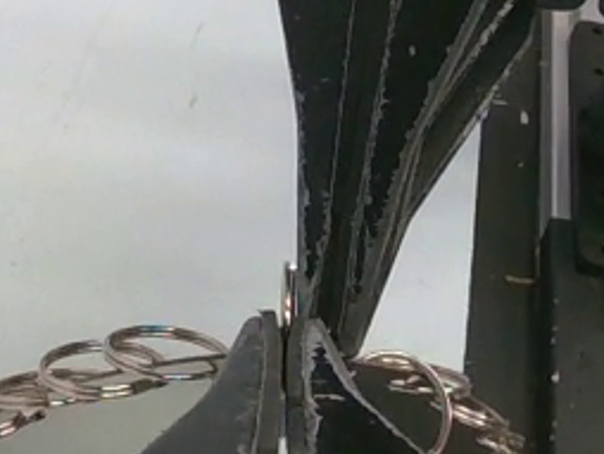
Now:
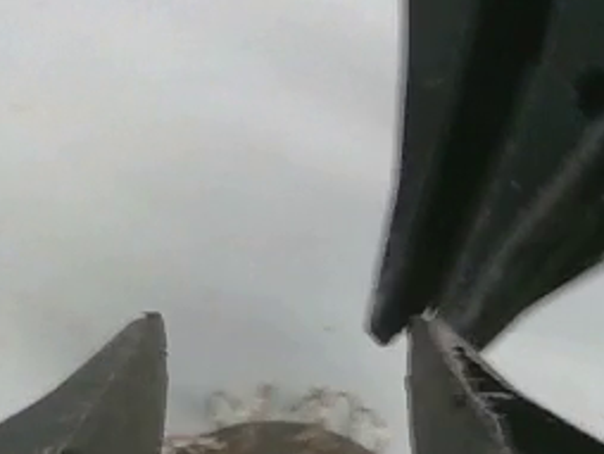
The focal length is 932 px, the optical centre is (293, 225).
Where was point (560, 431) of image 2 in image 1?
on the gripper
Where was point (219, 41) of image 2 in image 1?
out of view
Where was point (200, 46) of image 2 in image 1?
out of view
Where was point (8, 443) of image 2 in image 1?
on the gripper
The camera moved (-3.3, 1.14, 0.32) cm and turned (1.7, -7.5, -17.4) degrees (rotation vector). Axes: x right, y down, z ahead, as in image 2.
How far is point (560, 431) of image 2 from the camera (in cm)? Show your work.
Match in image 1: it moves with the camera, so can't triangulate
Depth ~ 9.7 cm
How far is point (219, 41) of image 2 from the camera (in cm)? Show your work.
Match in image 1: out of view, so can't triangulate
Depth ~ 52.6 cm
